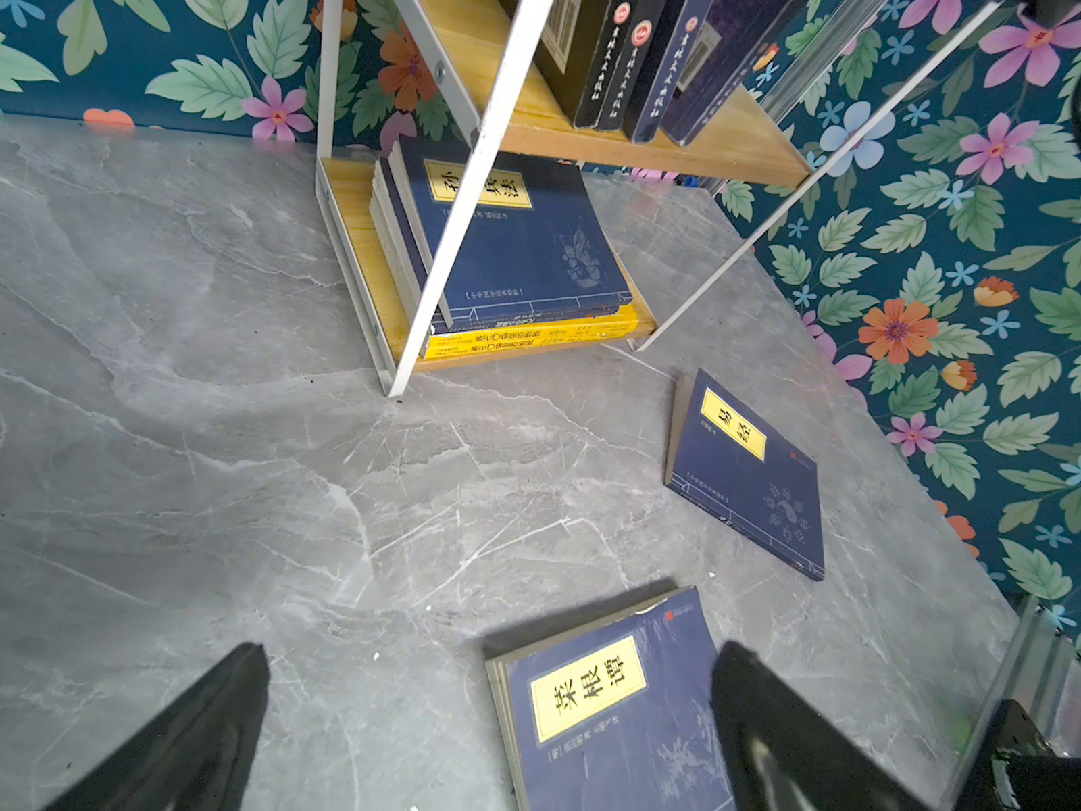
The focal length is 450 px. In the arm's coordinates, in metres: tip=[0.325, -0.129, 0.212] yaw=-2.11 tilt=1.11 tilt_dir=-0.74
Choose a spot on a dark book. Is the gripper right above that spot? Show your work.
Dark book: pixel (534, 260)
Where the gripper would land: (348, 721)
Error right in the picture ≈ 0.079 m
Error up in the picture ≈ 0.276 m
Picture right, in the arm's axes = (cos(yaw), sin(yaw)) = (cos(-2.11), sin(-2.11)) = (-0.513, -0.858)
Picture up, in the arm's axes = (-sin(yaw), cos(yaw)) = (0.858, -0.513)
Move = error right × picture right + error up × picture up = 0.079 × (-0.513, -0.858) + 0.276 × (0.858, -0.513) = (0.196, -0.209) m
New position = tip + move = (0.325, -0.129) + (0.196, -0.209) = (0.521, -0.338) m
Distance to move = √(0.196² + (-0.209)²) = 0.287 m
Lined up (within 0.02 m)? 0.287 ≥ 0.02, so no
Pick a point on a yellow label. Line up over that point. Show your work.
Yellow label: pixel (593, 682)
Where the gripper would land: (348, 721)
Error right in the picture ≈ 0.151 m
Error up in the picture ≈ 0.020 m
Picture right, in the arm's axes = (cos(yaw), sin(yaw)) = (cos(-2.11), sin(-2.11)) = (-0.513, -0.858)
Picture up, in the arm's axes = (-sin(yaw), cos(yaw)) = (0.858, -0.513)
Move = error right × picture right + error up × picture up = 0.151 × (-0.513, -0.858) + 0.020 × (0.858, -0.513) = (-0.060, -0.140) m
New position = tip + move = (0.325, -0.129) + (-0.060, -0.140) = (0.265, -0.269) m
Distance to move = √((-0.060)² + (-0.140)²) = 0.152 m
Lined up before the move (within 0.02 m)? 0.152 ≥ 0.02, so no
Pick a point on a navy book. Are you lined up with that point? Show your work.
Navy book: pixel (737, 468)
Where the gripper would land: (348, 721)
Error right in the picture ≈ 0.347 m
Error up in the picture ≈ 0.202 m
Picture right, in the arm's axes = (cos(yaw), sin(yaw)) = (cos(-2.11), sin(-2.11)) = (-0.513, -0.858)
Picture up, in the arm's axes = (-sin(yaw), cos(yaw)) = (0.858, -0.513)
Move = error right × picture right + error up × picture up = 0.347 × (-0.513, -0.858) + 0.202 × (0.858, -0.513) = (-0.005, -0.401) m
New position = tip + move = (0.325, -0.129) + (-0.005, -0.401) = (0.320, -0.530) m
Distance to move = √((-0.005)² + (-0.401)²) = 0.401 m
Lined up (within 0.02 m)? 0.401 ≥ 0.02, so no
